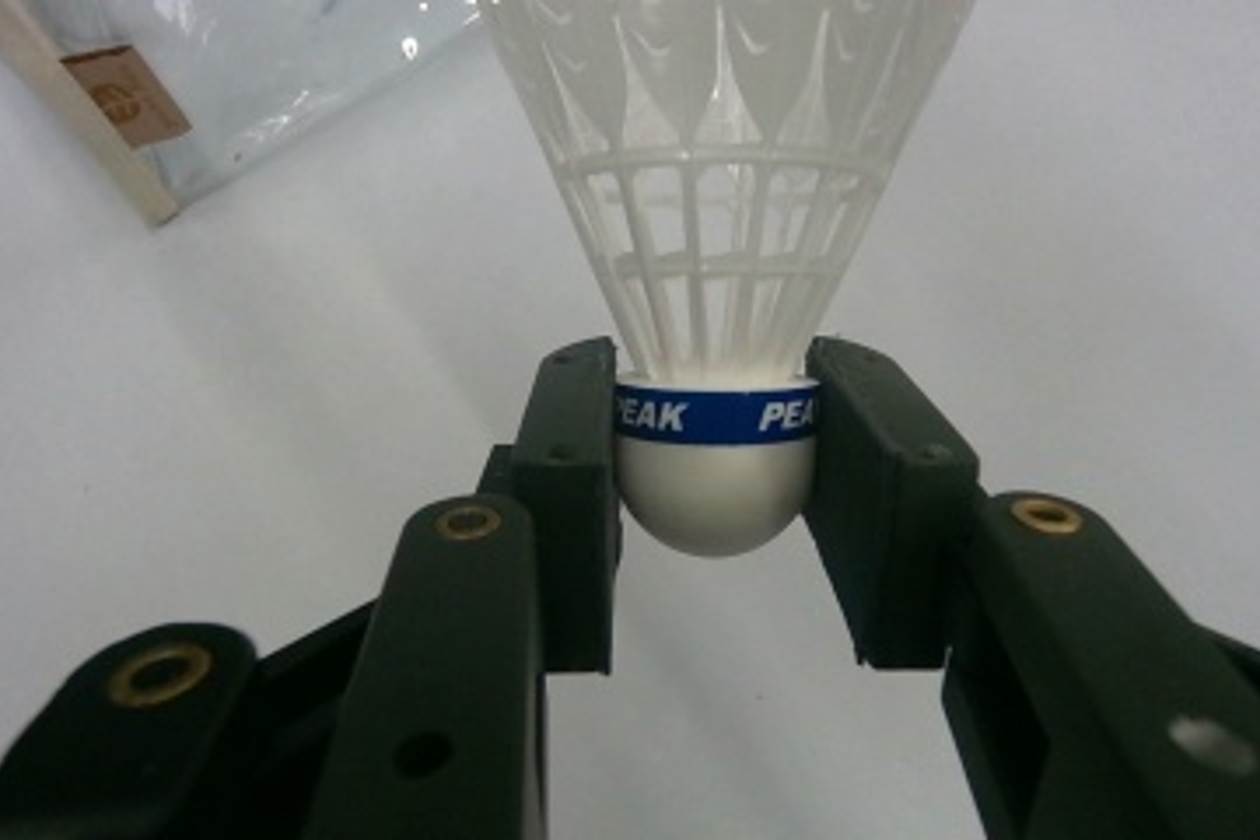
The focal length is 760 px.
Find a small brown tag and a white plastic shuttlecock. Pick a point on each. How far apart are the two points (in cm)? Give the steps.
Small brown tag: at (124, 92), depth ~ 20.5 cm
White plastic shuttlecock: at (715, 264), depth ~ 8.9 cm
Gap in the image plane ~ 16.7 cm
Depth gap = 20.5 - 8.9 = 11.6 cm
Distance = sqrt(gap in the image plane**2 + depth gap**2) = sqrt(16.7**2 + 11.6**2) = 20.3 cm
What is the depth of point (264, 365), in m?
0.234
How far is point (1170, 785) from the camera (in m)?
0.047
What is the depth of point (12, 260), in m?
0.244
